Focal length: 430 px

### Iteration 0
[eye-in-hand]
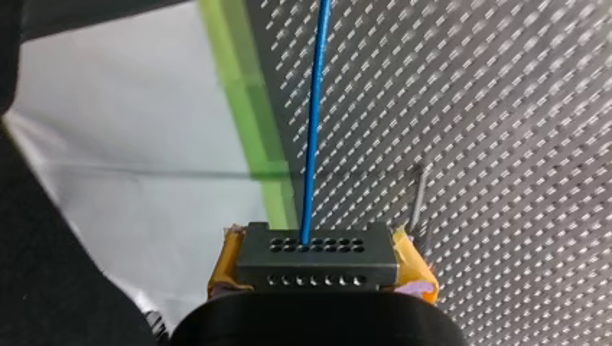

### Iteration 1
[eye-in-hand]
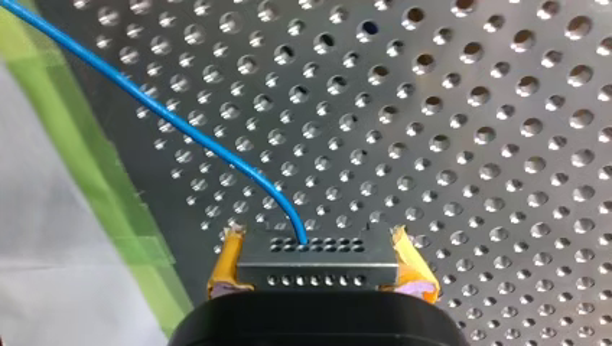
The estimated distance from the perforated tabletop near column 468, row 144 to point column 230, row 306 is sixteen centimetres.
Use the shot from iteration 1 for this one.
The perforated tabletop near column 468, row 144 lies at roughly twenty-one centimetres from the camera.
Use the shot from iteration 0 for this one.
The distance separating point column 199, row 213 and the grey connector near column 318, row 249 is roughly fifty centimetres.
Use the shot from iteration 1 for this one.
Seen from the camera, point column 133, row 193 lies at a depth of twenty-eight centimetres.
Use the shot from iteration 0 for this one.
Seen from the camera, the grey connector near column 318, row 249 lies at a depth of eleven centimetres.
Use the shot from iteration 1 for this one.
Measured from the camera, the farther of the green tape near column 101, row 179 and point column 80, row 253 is point column 80, row 253.
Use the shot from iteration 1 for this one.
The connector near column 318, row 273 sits eleven centimetres from the camera.
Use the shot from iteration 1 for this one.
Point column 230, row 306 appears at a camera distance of eight centimetres.
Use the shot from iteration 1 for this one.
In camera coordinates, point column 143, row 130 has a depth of twenty-five centimetres.
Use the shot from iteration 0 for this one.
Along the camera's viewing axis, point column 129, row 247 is sixty-nine centimetres out.
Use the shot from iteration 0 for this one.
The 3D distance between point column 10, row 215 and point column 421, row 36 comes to sixty-two centimetres.
